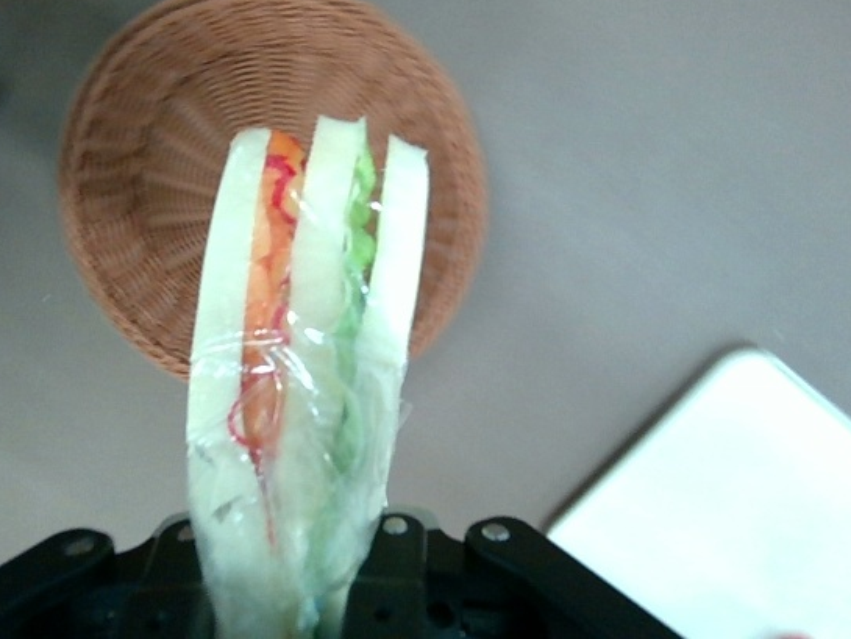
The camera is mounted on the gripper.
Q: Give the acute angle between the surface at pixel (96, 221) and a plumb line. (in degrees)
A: 28°.
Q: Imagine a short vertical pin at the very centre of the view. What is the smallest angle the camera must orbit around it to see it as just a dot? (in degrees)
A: 20°.
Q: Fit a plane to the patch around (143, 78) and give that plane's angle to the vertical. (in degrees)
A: 33°.
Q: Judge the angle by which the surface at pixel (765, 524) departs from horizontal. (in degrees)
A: 0°.
